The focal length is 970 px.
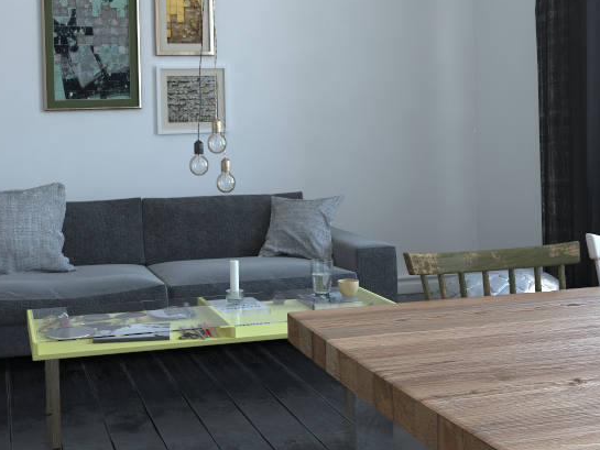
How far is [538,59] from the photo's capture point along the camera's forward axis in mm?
5314

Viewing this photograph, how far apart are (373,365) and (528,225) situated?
429cm

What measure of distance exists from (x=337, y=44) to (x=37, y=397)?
9.74 ft

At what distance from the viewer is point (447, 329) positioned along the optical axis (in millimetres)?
1951

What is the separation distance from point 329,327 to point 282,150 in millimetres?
4043

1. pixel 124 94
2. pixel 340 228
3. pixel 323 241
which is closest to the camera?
pixel 323 241

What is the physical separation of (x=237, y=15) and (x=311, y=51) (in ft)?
1.69

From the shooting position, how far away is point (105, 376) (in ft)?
14.5

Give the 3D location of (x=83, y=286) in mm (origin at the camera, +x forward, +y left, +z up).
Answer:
(4620, 1027, -289)

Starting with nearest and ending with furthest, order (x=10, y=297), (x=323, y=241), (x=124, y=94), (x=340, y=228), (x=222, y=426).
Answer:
(x=222, y=426), (x=10, y=297), (x=323, y=241), (x=124, y=94), (x=340, y=228)

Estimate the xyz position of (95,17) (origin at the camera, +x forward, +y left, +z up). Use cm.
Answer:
(555, 119, 121)

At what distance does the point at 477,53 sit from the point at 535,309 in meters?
4.38

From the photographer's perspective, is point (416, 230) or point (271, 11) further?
point (416, 230)

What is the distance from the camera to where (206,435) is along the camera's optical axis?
3585 mm

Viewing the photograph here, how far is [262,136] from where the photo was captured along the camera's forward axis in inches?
233

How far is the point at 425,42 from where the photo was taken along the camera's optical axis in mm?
6185

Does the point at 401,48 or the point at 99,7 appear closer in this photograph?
the point at 99,7

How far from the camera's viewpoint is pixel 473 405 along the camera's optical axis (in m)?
1.45

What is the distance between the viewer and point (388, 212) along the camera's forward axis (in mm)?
6220

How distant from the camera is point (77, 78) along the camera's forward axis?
5.55 meters

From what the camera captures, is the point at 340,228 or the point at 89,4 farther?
the point at 340,228

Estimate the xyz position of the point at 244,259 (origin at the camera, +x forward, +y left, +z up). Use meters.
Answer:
(5.31, 0.30, -0.18)

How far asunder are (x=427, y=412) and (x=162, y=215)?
4062 mm
